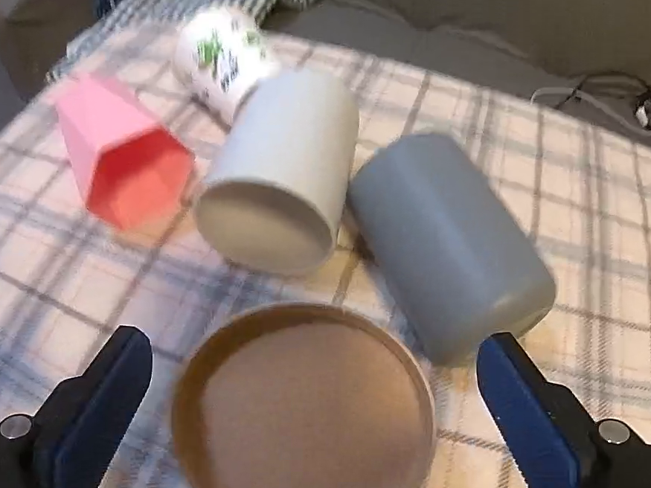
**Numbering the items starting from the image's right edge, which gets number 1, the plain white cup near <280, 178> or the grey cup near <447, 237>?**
the grey cup

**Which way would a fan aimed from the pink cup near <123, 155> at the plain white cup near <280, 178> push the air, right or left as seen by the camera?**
right

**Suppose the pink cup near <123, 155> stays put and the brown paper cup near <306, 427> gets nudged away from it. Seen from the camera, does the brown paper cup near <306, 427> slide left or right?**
right

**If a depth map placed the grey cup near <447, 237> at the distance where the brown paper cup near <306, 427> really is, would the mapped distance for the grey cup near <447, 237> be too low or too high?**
too low

